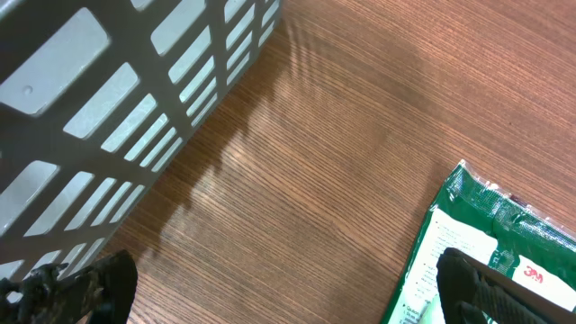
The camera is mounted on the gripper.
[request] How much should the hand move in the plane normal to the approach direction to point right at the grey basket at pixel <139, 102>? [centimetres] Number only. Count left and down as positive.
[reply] 5.7, -4.4
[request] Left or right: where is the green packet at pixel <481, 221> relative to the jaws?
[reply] right
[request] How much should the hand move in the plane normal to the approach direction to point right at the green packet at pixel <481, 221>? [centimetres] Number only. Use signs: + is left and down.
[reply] -15.3, 7.2
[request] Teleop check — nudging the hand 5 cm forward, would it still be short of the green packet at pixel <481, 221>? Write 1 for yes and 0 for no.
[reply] 1
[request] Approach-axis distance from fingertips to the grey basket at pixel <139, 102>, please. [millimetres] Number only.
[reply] 40
